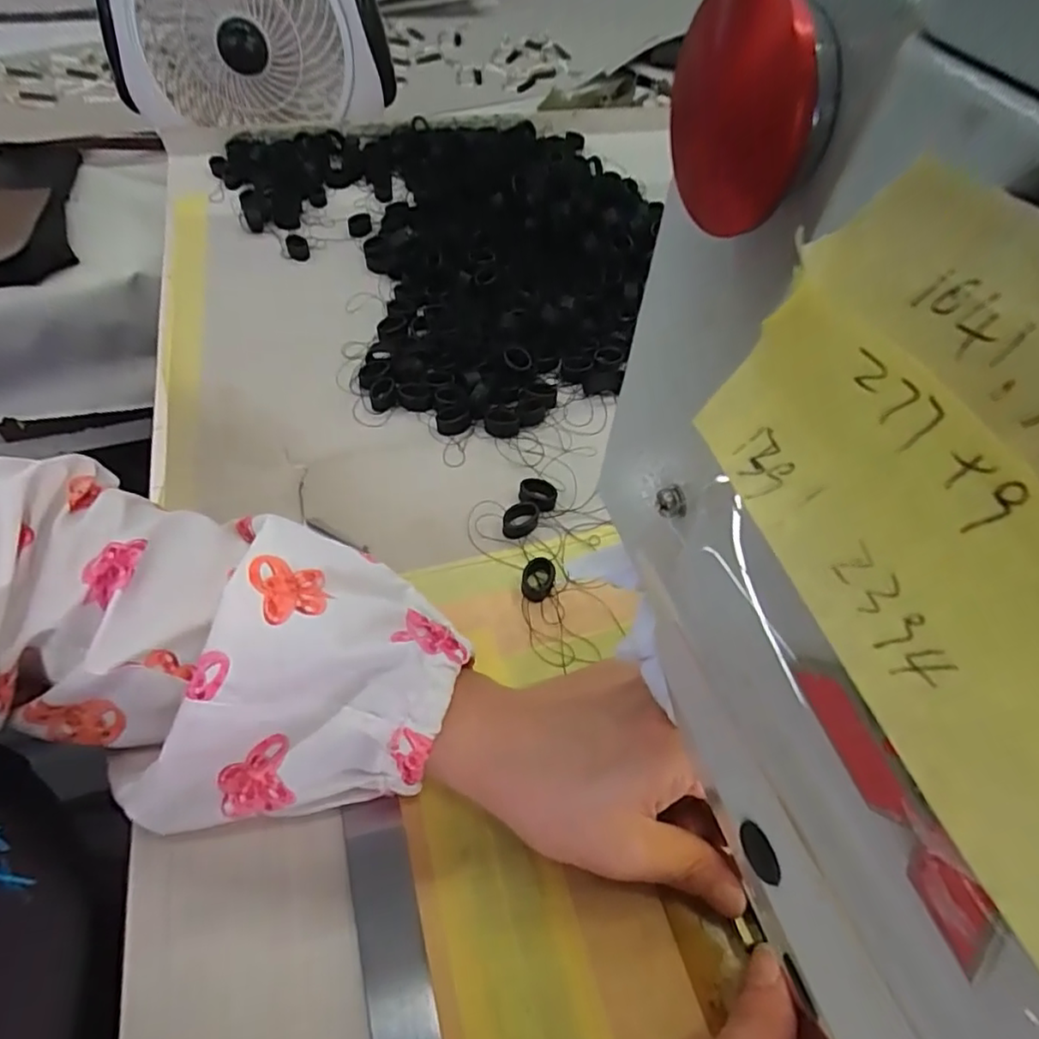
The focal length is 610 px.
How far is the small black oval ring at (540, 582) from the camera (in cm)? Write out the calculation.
Opposite edges: (538, 557), (538, 603)
True span ≈ 2.3 cm
Span in pixels = 603 − 557 = 46 px
Distance from the camera = focal length × true span ÷ span in pixels = 610 × 2.3 ÷ 46 = 30.5 cm
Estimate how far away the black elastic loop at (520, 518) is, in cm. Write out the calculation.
Opposite edges: (521, 501), (521, 539)
True span ≈ 2.0 cm
Span in pixels = 539 − 501 = 38 px
Distance from the camera = focal length × true span ÷ span in pixels = 610 × 2.0 ÷ 38 = 32.1 cm
